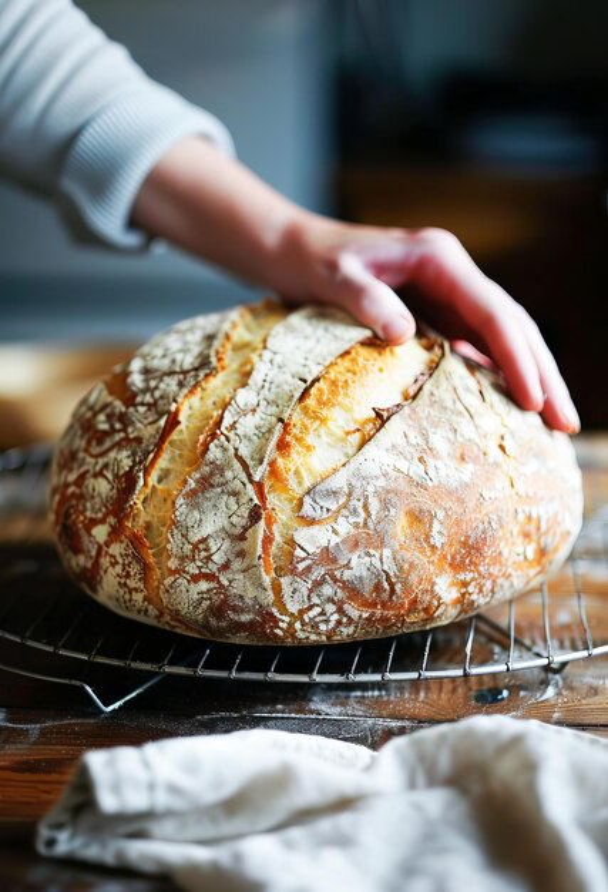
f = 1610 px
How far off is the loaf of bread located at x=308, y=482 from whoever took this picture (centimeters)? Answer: 72.1 centimeters
